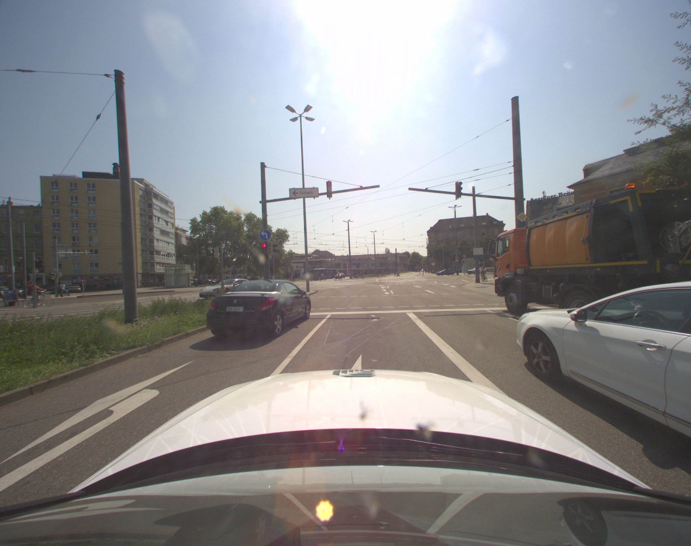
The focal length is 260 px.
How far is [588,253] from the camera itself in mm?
5932

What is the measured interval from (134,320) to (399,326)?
737 centimetres

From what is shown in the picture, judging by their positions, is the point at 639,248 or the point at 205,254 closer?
the point at 639,248

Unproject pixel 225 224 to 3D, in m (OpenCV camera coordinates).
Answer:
(-29.80, -11.18, 61.74)

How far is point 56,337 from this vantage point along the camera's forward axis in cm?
538

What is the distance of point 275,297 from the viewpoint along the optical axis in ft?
20.7

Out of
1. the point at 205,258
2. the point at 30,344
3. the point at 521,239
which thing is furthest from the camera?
the point at 205,258

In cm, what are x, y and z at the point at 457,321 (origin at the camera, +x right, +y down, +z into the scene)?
(320, 149, 776)

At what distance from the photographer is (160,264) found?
62.6 metres

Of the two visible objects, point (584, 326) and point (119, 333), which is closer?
point (584, 326)

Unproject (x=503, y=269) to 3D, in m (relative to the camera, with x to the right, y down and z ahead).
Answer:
(5.80, -0.07, 9.76)

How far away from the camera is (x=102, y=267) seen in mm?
53366

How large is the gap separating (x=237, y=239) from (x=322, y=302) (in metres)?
58.3

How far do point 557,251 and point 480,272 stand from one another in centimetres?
2286

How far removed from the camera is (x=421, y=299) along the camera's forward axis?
1420cm

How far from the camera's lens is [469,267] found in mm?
73254

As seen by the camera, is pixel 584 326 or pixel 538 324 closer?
pixel 584 326

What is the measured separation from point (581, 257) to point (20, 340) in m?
11.7

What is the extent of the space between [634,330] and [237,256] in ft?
238

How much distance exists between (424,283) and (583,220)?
78.2ft

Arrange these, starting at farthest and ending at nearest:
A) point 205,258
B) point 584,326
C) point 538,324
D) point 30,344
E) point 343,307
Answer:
point 205,258, point 343,307, point 30,344, point 538,324, point 584,326

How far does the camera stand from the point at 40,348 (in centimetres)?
495

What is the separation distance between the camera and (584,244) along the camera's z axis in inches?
239
